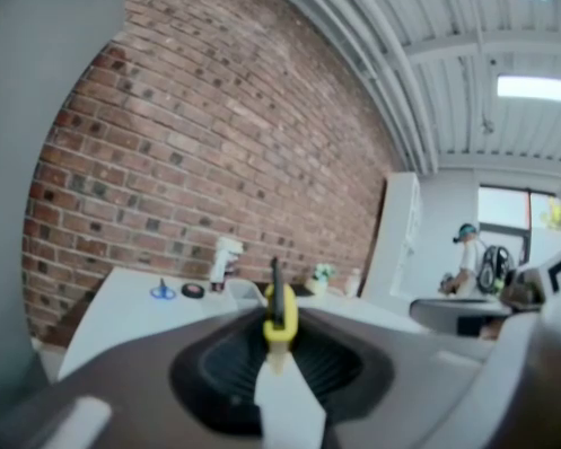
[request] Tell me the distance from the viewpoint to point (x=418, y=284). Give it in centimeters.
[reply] Approximately 192.2 cm
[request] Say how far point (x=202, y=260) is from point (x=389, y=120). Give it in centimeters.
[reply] Approximately 237.8 cm
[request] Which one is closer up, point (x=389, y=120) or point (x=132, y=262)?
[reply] Point (x=132, y=262)
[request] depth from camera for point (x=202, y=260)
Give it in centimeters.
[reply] Approximately 59.6 cm
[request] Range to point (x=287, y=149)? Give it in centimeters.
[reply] Approximately 77.6 cm
